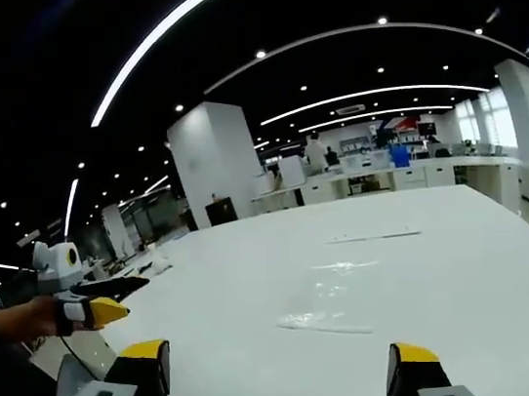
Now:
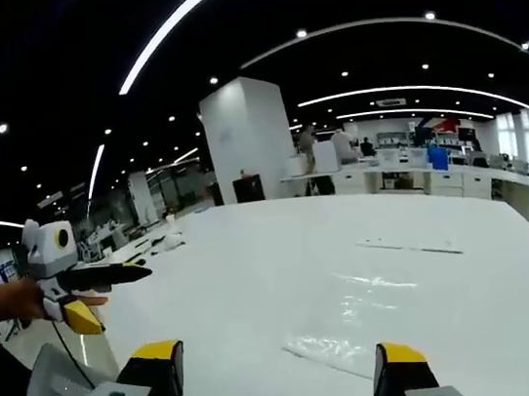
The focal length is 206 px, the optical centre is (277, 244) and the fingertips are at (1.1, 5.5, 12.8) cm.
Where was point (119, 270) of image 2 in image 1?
[122, 283]
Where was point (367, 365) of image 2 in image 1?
[350, 325]
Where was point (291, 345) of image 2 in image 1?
[283, 323]
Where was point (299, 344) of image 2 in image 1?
[289, 321]
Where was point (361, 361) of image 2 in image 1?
[345, 323]
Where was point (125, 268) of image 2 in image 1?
[127, 280]
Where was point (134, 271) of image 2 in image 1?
[135, 282]
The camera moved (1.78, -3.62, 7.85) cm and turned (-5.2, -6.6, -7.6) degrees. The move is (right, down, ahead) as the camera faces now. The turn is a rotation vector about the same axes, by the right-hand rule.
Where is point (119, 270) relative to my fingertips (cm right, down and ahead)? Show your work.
In image 1: (122, 283)
Lens distortion: too large to triangulate
Depth ≈ 23.5 cm
Right of the camera ≈ -23.1 cm
Down from the camera ≈ 3.9 cm
From the fingertips = (right, down, depth) - fingertips = (-23.1, 3.9, 23.5) - (1.1, 5.5, 12.8) = (-24.2, -1.6, 10.7) cm
Would closing now pinch that exact spot? no
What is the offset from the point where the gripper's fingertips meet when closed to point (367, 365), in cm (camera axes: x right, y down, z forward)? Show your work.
In image 1: (350, 325)
Lens distortion: too large to triangulate
Depth ≈ 21.4 cm
Right of the camera ≈ 11.6 cm
Down from the camera ≈ 15.6 cm
From the fingertips = (right, down, depth) - fingertips = (11.6, 15.6, 21.4) - (1.1, 5.5, 12.8) = (10.5, 10.1, 8.6) cm
Would closing now pinch that exact spot? no
